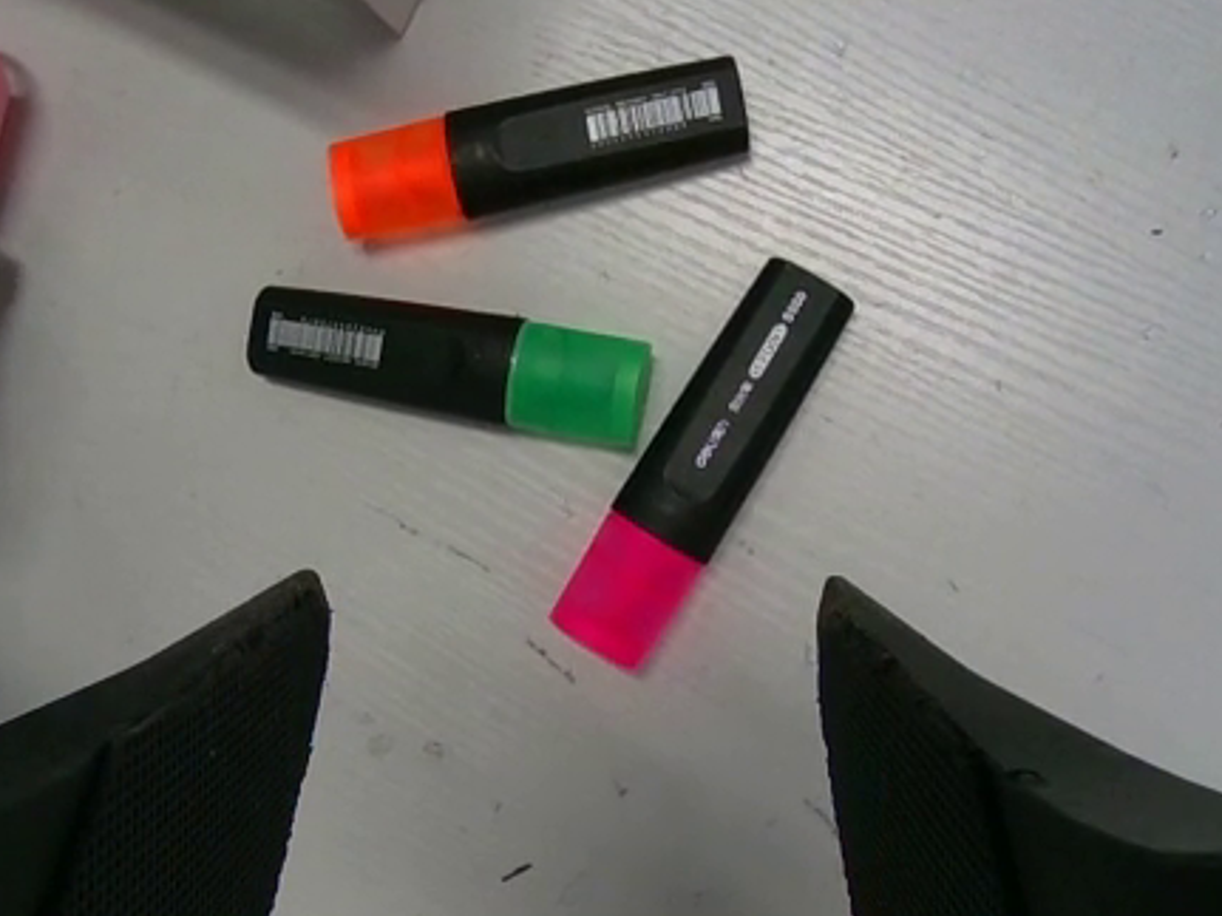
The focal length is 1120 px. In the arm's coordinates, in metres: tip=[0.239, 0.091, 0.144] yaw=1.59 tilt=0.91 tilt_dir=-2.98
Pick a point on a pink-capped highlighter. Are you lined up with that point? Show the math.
Pink-capped highlighter: pixel (676, 509)
Going straight down, the gripper lands at: (676, 552)
Error right in the image ≈ 0.000 m
Error up in the image ≈ 0.010 m
Image right, in the arm's axes = (cos(yaw), sin(yaw)) = (cos(1.59), sin(1.59)) = (-0.019, 1.000)
Image up, in the arm's axes = (-sin(yaw), cos(yaw)) = (-1.000, -0.019)
Move = error right × image right + error up × image up = 0.000 × (-0.019, 1.000) + 0.010 × (-1.000, -0.019) = (-0.010, 0.000) m
New position = tip + move = (0.239, 0.091) + (-0.010, 0.000) = (0.229, 0.091) m
Length of the move = √((-0.010)² + 0.000²) = 0.010 m
Lined up (within 0.02 m)? 0.010 < 0.02, so yes
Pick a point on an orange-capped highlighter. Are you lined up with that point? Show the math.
Orange-capped highlighter: pixel (440, 174)
Going straight down, the gripper lands at: (676, 552)
Error right in the image ≈ -0.058 m
Error up in the image ≈ 0.092 m
Image right, in the arm's axes = (cos(yaw), sin(yaw)) = (cos(1.59), sin(1.59)) = (-0.019, 1.000)
Image up, in the arm's axes = (-sin(yaw), cos(yaw)) = (-1.000, -0.019)
Move = error right × image right + error up × image up = -0.058 × (-0.019, 1.000) + 0.092 × (-1.000, -0.019) = (-0.091, -0.060) m
New position = tip + move = (0.239, 0.091) + (-0.091, -0.060) = (0.148, 0.031) m
Length of the move = √((-0.091)² + (-0.060)²) = 0.109 m
Lined up (within 0.02 m)? 0.109 ≥ 0.02, so no
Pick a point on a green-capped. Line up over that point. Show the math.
Green-capped: pixel (574, 381)
Going straight down, the gripper lands at: (676, 552)
Error right in the image ≈ -0.025 m
Error up in the image ≈ 0.040 m
Image right, in the arm's axes = (cos(yaw), sin(yaw)) = (cos(1.59), sin(1.59)) = (-0.019, 1.000)
Image up, in the arm's axes = (-sin(yaw), cos(yaw)) = (-1.000, -0.019)
Move = error right × image right + error up × image up = -0.025 × (-0.019, 1.000) + 0.040 × (-1.000, -0.019) = (-0.040, -0.026) m
New position = tip + move = (0.239, 0.091) + (-0.040, -0.026) = (0.199, 0.065) m
Length of the move = √((-0.040)² + (-0.026)²) = 0.048 m
Lined up before moving (within 0.02 m)? 0.048 ≥ 0.02, so no
